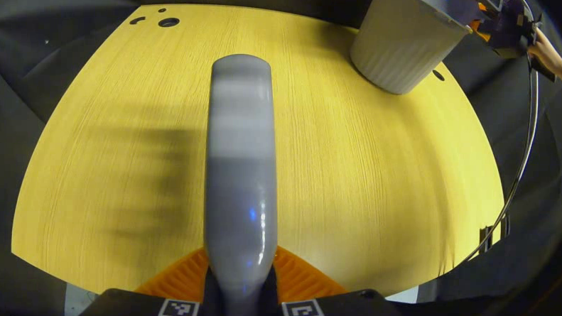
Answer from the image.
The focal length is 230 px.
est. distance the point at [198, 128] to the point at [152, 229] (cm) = 17
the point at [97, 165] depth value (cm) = 25
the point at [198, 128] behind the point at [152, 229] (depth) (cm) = 7
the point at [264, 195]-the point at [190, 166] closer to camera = point at [264, 195]
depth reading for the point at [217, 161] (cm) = 11
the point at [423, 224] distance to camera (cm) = 34
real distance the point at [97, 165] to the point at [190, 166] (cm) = 15
